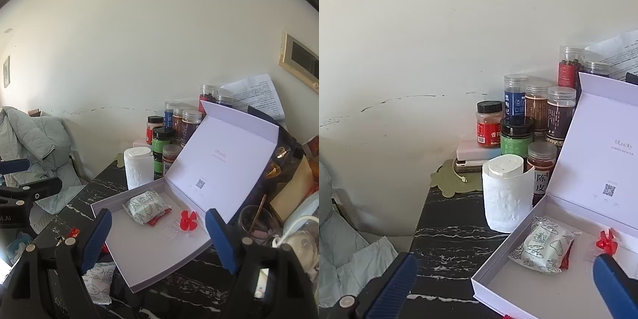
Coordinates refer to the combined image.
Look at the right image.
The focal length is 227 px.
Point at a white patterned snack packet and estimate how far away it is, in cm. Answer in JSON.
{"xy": [544, 248], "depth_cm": 33.6}
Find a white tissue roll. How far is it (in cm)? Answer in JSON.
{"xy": [506, 194], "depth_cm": 37.0}
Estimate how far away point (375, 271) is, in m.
0.583
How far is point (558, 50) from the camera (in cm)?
46.1
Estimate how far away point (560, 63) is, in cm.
44.6
